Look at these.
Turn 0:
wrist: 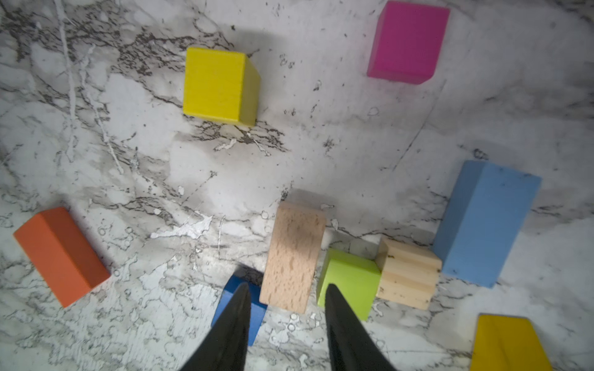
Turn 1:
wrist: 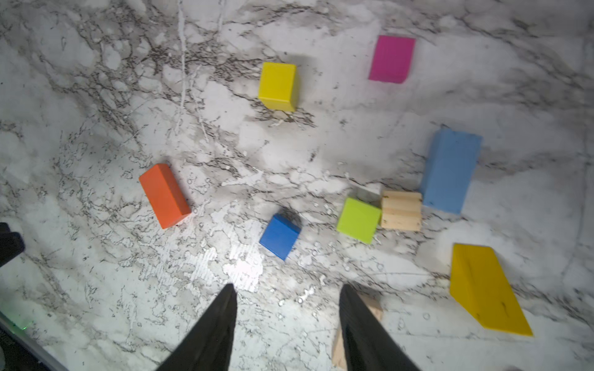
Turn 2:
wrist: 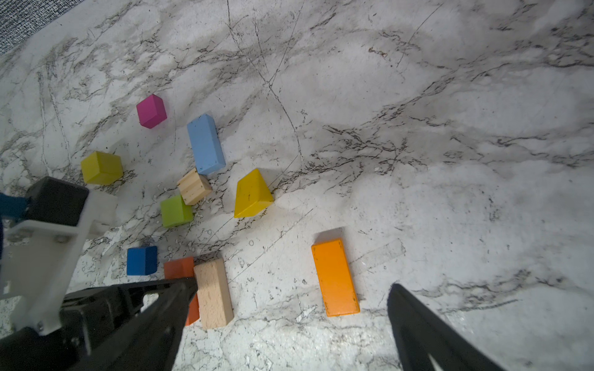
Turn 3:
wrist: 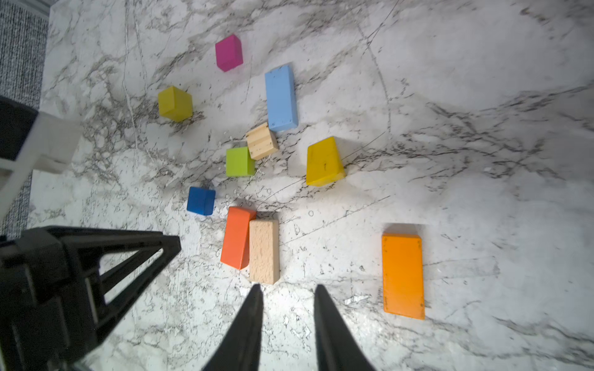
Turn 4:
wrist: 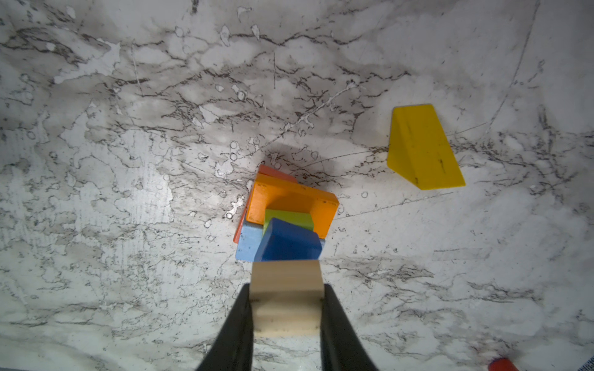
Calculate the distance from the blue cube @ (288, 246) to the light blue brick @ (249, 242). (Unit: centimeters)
4.3 cm.
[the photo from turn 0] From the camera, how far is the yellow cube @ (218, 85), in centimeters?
10.0 cm.
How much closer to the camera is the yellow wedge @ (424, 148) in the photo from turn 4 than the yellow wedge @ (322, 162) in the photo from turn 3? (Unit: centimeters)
4.9 cm.
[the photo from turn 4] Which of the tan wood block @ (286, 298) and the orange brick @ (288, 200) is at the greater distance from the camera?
The orange brick.
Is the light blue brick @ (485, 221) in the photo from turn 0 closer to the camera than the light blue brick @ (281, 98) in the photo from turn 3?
Yes.
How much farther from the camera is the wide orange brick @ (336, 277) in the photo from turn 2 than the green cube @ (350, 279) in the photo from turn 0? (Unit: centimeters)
6.2 cm.
